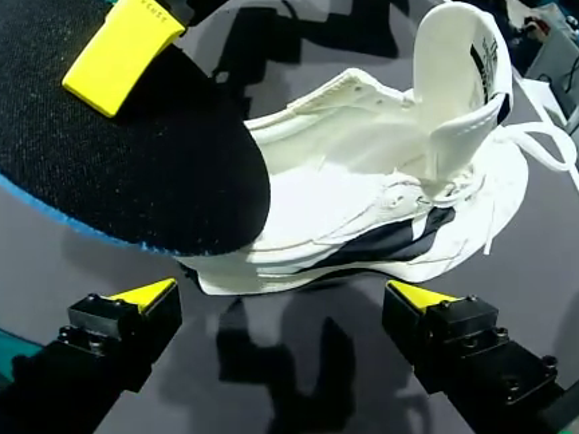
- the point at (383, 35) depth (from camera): 32.1 centimeters.
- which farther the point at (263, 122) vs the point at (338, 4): The point at (338, 4).
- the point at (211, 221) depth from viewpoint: 9.9 centimeters.
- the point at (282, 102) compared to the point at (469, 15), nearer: The point at (469, 15).
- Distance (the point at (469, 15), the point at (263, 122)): 11.3 centimeters.
